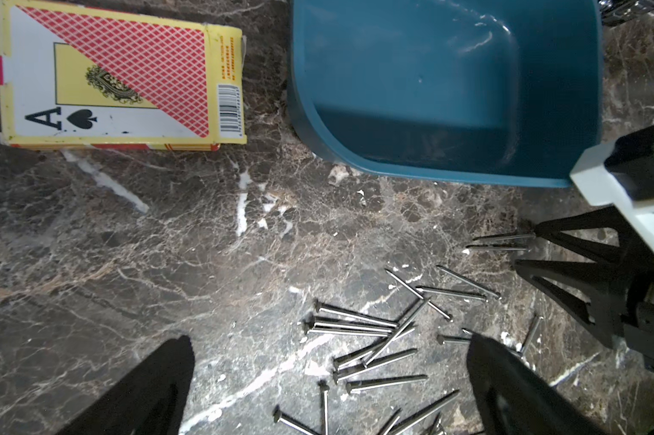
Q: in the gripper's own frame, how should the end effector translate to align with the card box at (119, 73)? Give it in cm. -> Move 10.9 centimetres left and 7.1 centimetres up to align with the card box at (119, 73).
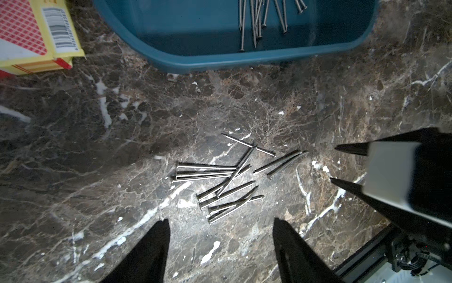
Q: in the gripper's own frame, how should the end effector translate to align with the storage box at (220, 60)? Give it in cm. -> Move 0.1 centimetres left and 8.3 centimetres up to align with the storage box.
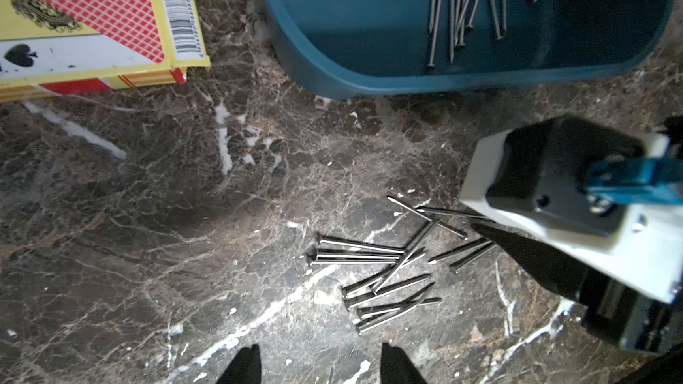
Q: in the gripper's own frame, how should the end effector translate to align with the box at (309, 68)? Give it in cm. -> Move 0.5 centimetres left and 8.7 centimetres up to align with the box at (309, 68).
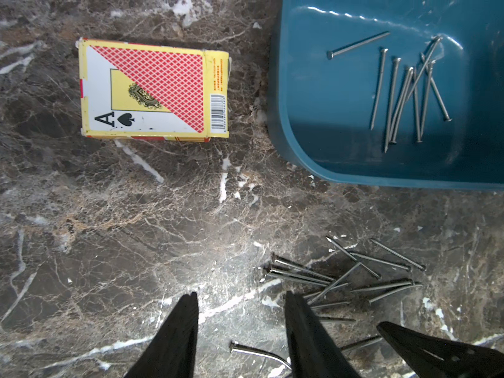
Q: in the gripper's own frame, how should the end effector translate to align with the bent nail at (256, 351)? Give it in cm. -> Move 1.3 centimetres right and 14.2 centimetres down to align with the bent nail at (256, 351).
